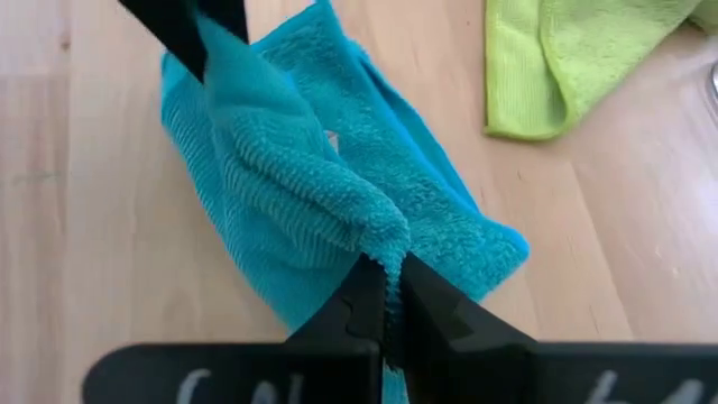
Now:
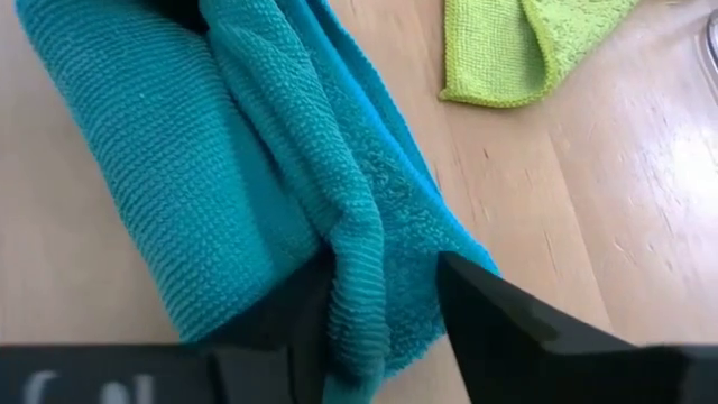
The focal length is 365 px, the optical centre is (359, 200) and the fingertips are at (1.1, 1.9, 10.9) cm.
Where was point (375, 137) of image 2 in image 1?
[421, 166]
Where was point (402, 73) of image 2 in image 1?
[454, 115]
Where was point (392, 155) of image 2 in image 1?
[436, 178]
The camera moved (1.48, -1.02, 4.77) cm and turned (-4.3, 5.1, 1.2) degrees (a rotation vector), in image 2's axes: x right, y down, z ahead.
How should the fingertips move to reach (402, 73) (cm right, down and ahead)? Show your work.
In image 1: (454, 115)
Lens distortion: small
With the camera's turn undone = (454, 115) rotated by (4.3, -5.1, -1.2) degrees = (420, 86)
Disparity in x = 420 − 402 = 18 px
Pixels from centre = 420 − 359 = 61 px
Depth = (focal length × move right − pixels from centre × move ahead) / disparity = (365 × 1.48 − 61 × 4.77) / 18 = (540.2 − 290.97) / 18 = 249.23 / 18 = 13.8 cm
Right of the camera = (x − centre x) × depth / focal length = (402 − 359) × 13.8 / 365 = 1.6 cm
Down from the camera = (y − centre y) × depth / focal length = (73 − 200) × 13.8 / 365 = -4.8 cm
Offset = (right, down, depth) − fingertips = (1.6, -4.8, 13.8) − (1.1, 1.9, 10.9) = (0.5, -6.7, 2.9) cm
Between the fingers? no
